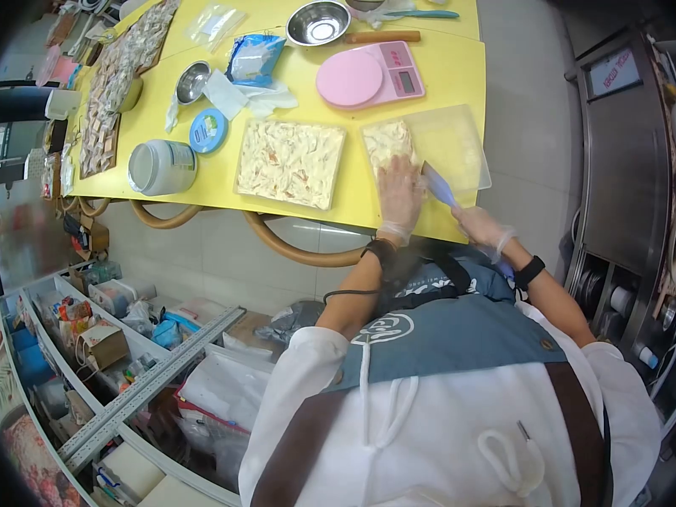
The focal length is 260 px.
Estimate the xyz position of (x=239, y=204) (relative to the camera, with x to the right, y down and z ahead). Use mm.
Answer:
(-237, -118, 588)

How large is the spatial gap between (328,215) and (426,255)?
0.733ft

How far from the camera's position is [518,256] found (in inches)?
12.68

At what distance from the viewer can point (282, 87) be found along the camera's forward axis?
0.504 m

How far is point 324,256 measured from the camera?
0.635 m

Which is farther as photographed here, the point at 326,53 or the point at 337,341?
the point at 326,53

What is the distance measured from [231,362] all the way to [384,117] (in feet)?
3.815

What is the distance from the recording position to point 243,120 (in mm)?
529

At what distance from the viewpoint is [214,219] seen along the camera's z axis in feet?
5.200

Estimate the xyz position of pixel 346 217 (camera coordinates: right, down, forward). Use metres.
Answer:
(0.018, -0.077, 0.550)

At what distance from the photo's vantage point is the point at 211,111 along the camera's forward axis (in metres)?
0.540

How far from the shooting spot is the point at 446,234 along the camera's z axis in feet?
1.695

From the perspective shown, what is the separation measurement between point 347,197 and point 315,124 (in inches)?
6.94

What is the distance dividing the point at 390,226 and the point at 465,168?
21.7 centimetres

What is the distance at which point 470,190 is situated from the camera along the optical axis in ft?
1.608

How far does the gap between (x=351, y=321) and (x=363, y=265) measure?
0.313 feet

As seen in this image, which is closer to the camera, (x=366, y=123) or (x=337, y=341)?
(x=337, y=341)

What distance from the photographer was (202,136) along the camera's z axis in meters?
0.554

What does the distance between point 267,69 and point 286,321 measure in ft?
3.723

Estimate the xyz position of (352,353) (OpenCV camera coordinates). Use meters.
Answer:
(0.013, 0.098, 0.243)
